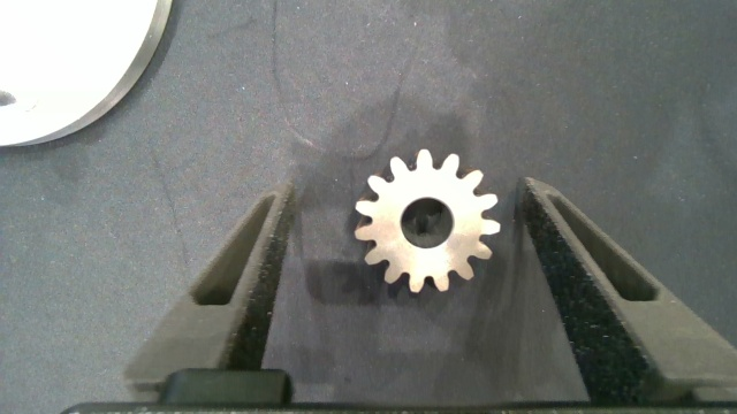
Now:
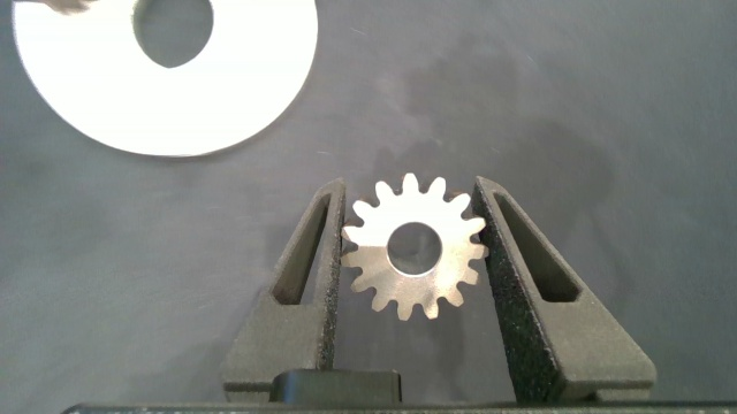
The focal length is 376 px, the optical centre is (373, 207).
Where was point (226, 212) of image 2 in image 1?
[135, 204]
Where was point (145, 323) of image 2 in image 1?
[82, 366]
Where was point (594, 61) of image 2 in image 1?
out of view
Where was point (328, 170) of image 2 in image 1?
[261, 111]
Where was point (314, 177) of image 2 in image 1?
[243, 127]
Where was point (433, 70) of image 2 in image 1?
out of view
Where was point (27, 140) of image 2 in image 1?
out of view
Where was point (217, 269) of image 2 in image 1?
[148, 284]
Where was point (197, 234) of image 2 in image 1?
[108, 242]
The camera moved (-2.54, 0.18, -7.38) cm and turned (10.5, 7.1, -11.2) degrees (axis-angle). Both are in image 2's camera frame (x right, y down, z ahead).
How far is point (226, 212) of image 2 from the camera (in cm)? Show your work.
In image 1: (135, 204)
Lens distortion: small
Corrected for the turn = (135, 204) rotated by (-10.5, -7.1, 11.2) degrees = (62, 220)
Shift in x = 62 - 226 = -164 px
Pixels from centre = 62 - 373 = -311 px
Depth = (focal length · move right - pixels from centre · move ahead) / shift = (376 · (-2.54) - (-311) · (-7.38)) / (-164) = (-955.04 - 2295.18) / (-164) = -3250.22 / (-164) = 19.8 cm
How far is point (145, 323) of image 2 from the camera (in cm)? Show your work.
In image 1: (82, 366)
Lens distortion: small
Corrected for the turn = (82, 366) rotated by (-10.5, -7.1, 11.2) degrees = (-75, 400)
Shift in x = -75 - 145 = -220 px
Pixels from centre = -75 - 373 = -448 px
Depth = (focal length · move right - pixels from centre · move ahead) / shift = (376 · (-2.54) - (-448) · (-7.38)) / (-220) = (-955.04 - 3306.24) / (-220) = -4261.28 / (-220) = 19.4 cm
